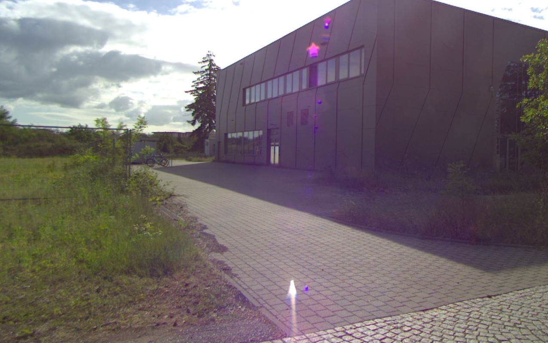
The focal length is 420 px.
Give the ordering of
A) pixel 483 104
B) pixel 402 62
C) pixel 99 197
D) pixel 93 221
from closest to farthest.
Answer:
pixel 93 221, pixel 99 197, pixel 402 62, pixel 483 104

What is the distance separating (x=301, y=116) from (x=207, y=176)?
12734mm

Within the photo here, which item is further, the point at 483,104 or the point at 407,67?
the point at 483,104

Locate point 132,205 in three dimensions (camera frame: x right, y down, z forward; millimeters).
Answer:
(-2840, 659, 8921)

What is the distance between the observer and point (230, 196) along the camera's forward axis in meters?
12.4

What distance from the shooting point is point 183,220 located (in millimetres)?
8111

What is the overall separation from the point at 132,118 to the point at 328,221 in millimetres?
10484

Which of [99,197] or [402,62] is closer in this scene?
[99,197]

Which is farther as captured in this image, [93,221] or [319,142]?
[319,142]

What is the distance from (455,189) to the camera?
331 inches

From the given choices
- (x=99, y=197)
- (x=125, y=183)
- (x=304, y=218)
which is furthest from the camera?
(x=125, y=183)

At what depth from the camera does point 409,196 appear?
9.30m

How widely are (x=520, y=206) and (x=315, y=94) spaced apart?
20279mm

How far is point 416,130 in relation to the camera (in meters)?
23.7

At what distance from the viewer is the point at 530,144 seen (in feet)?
35.7

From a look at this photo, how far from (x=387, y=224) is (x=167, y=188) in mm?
7730

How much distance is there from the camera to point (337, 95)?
2577cm

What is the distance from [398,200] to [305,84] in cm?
2142

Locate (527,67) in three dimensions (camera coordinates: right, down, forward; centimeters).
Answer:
(689, -271, 1085)

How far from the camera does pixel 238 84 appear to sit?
1654 inches

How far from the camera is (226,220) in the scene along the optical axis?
8.28m

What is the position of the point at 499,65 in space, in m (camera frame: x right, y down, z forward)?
(14.82, -6.66, 26.39)

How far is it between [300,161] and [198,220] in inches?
851
